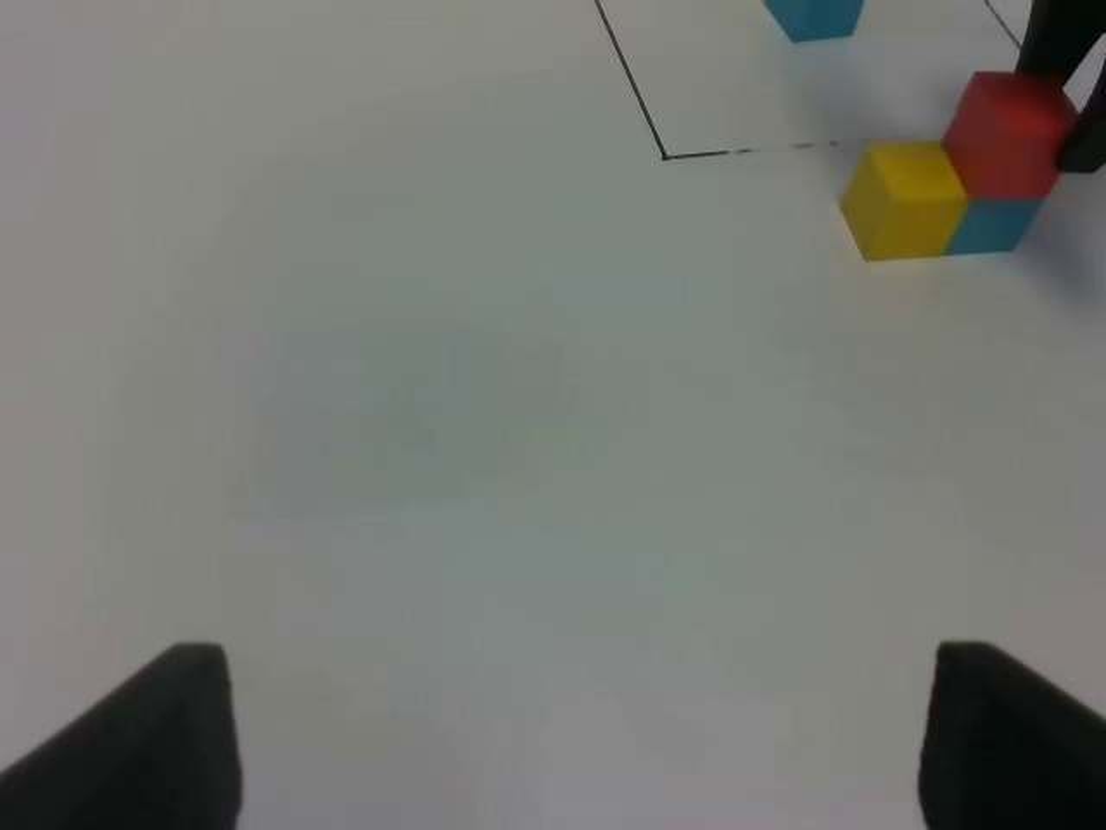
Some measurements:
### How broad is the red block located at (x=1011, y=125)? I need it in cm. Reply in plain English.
Approximately 4.9 cm.

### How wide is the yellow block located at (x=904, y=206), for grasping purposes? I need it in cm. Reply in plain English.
Just about 5.9 cm.

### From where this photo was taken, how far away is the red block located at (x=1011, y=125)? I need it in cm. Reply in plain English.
Depth: 45.5 cm.

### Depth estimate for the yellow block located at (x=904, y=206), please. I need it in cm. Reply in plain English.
Close to 48.1 cm.

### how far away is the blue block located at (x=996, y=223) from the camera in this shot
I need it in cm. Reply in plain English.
Its depth is about 49.8 cm.

